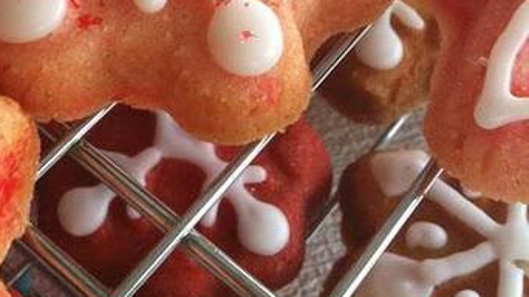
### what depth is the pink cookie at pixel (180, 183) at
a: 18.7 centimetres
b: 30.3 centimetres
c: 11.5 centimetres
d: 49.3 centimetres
b

